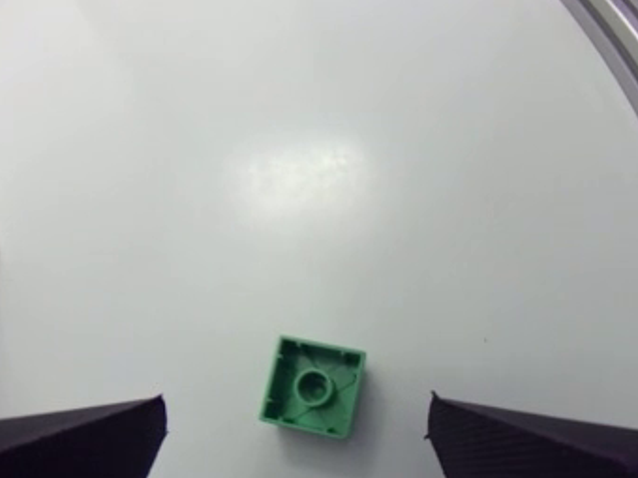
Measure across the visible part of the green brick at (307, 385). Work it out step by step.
Actual span ≈ 3.2 cm
Edge pixels: (270, 377), (356, 396)
Apparent span = √((356 − 270)² + (396 − 377)²) = 88 px
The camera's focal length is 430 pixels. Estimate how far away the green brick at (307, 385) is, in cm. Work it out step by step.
Distance = focal length × actual span ÷ apparent span = 430 × 3.2 ÷ 88 = 15.6 cm
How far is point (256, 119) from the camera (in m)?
0.214
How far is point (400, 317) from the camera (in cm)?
16.9
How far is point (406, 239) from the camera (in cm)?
17.9
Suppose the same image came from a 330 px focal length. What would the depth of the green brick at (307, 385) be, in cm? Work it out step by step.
Distance = focal length × actual span ÷ apparent span = 330 × 3.2 ÷ 88 = 12.0 cm
